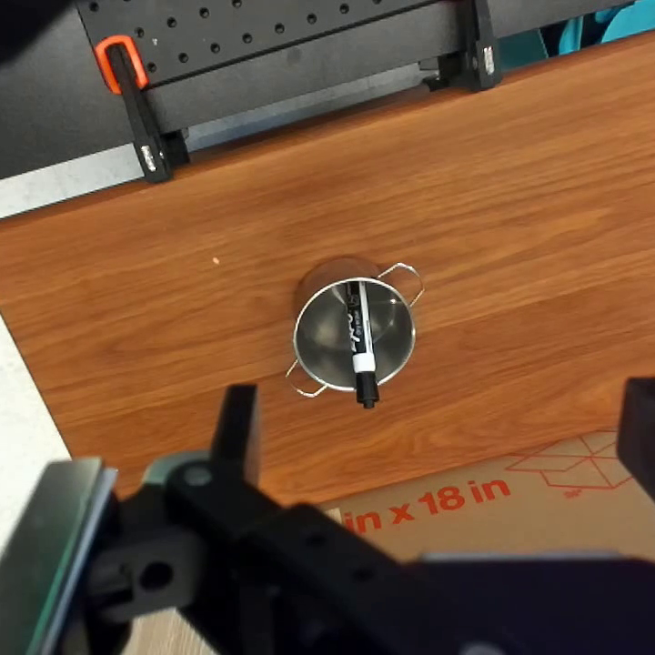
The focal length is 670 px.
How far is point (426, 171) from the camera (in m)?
0.546
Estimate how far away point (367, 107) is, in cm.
54.9
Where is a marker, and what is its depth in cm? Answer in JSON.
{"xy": [357, 294], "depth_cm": 54.8}
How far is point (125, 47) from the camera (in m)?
0.501
